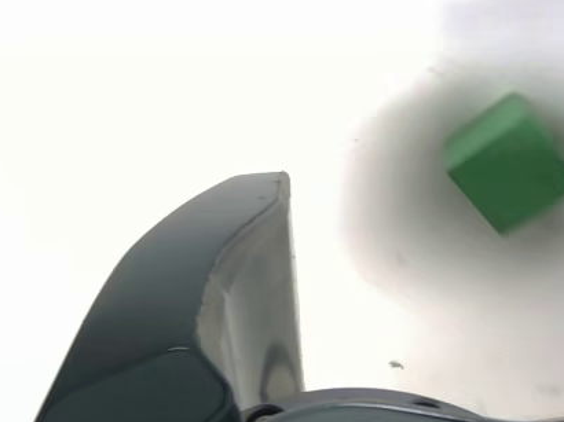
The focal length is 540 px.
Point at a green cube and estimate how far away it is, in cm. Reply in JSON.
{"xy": [504, 161], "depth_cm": 22.4}
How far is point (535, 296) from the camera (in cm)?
29.0
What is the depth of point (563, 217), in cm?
26.7
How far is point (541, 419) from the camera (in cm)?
32.6
